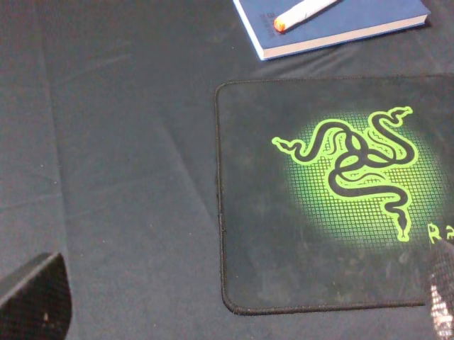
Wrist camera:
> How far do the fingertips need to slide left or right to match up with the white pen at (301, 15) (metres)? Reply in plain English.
The sideways correction needed to align the end effector with the white pen at (301, 15) is 0.08 m to the right.
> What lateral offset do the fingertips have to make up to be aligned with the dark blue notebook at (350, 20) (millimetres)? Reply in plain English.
Compared with the fingertips, the dark blue notebook at (350, 20) sits off to the side by 136 mm to the right.
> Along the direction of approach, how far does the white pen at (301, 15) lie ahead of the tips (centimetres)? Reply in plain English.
The white pen at (301, 15) lies ahead of the gripper tips, along the gripper axis, by 42 cm.
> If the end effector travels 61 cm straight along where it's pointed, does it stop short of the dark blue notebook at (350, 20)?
no
